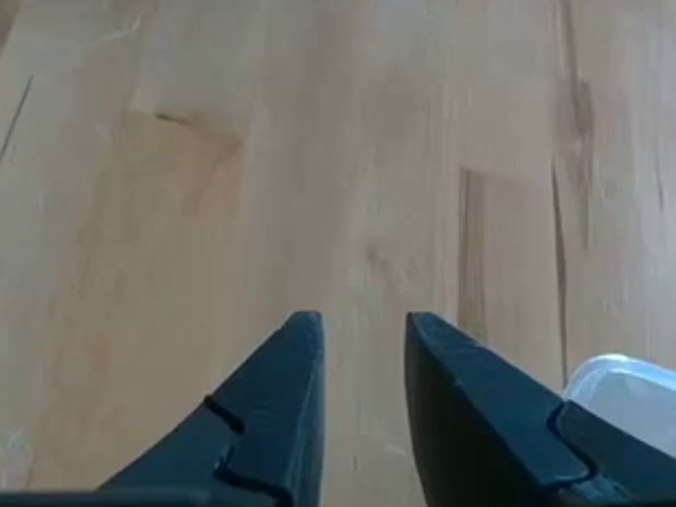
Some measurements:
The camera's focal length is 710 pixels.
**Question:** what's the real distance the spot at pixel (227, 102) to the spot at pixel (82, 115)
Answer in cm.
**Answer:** 5.2 centimetres

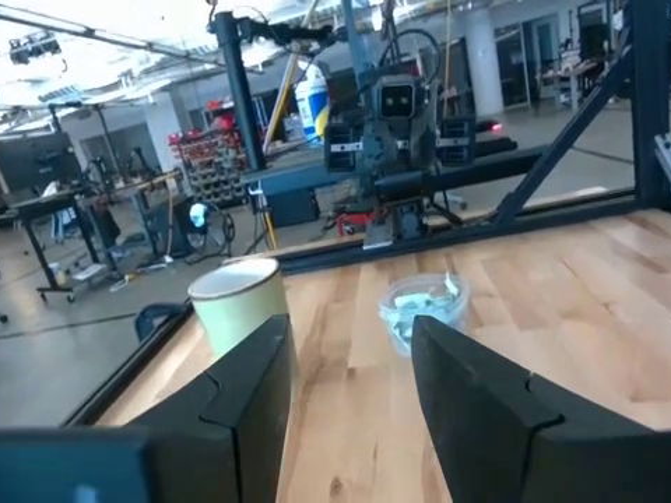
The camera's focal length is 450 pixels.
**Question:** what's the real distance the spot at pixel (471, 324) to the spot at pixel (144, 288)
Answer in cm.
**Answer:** 287.3 centimetres

